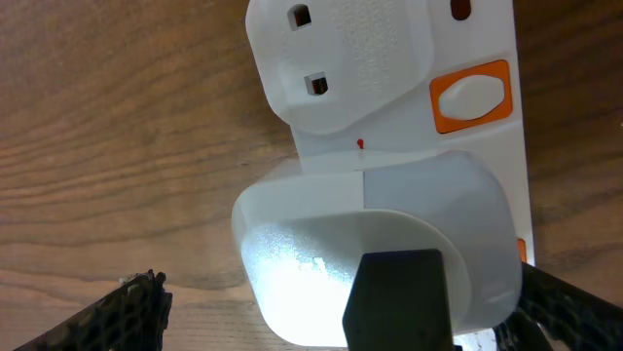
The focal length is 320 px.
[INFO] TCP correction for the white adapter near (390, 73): Right: 2.2 cm / up: 6.1 cm.
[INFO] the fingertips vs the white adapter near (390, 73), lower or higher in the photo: Lower.
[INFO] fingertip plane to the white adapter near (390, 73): 1.4 cm.
